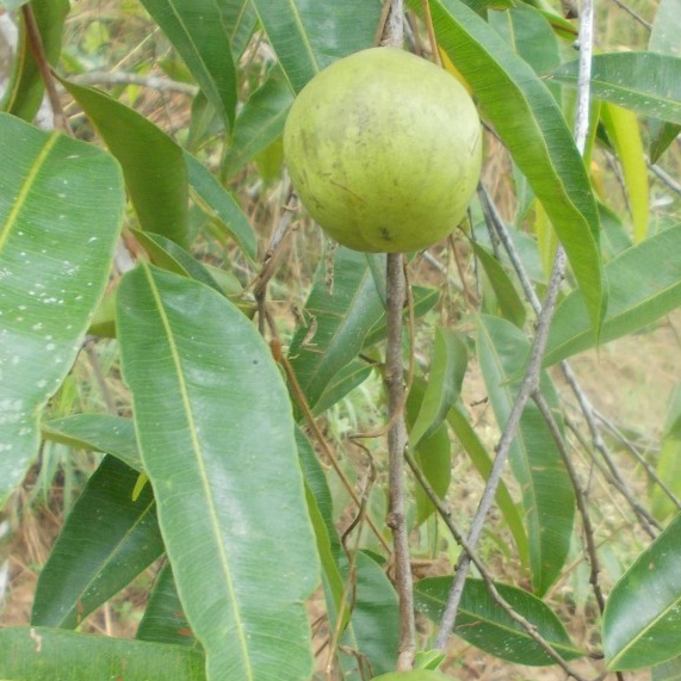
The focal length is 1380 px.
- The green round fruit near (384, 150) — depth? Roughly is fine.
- 438 millimetres
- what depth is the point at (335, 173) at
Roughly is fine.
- 444 millimetres
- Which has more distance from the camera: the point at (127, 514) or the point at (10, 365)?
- the point at (127, 514)
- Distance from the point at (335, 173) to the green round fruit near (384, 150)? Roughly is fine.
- 18 millimetres
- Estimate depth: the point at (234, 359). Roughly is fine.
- 449 millimetres
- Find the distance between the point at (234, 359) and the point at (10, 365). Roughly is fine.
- 85 millimetres
